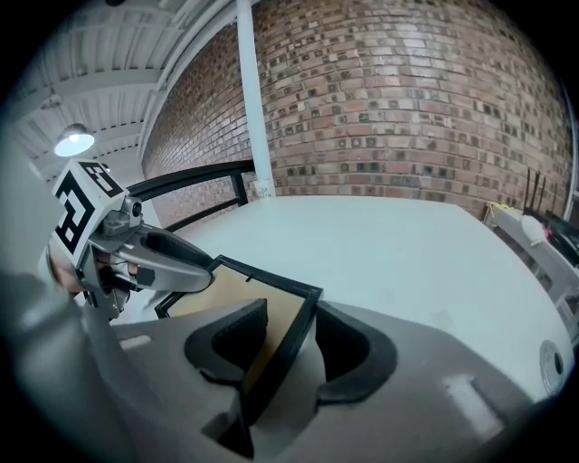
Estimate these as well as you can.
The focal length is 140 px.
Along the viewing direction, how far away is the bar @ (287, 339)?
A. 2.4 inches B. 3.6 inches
B.

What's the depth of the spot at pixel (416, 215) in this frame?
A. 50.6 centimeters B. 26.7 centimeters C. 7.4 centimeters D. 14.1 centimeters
B.

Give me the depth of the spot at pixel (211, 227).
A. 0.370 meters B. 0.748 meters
A.

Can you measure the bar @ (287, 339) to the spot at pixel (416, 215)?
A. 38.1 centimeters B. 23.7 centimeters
A.

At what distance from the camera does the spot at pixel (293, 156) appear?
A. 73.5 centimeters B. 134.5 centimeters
A.

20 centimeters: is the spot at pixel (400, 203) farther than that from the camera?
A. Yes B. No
A.

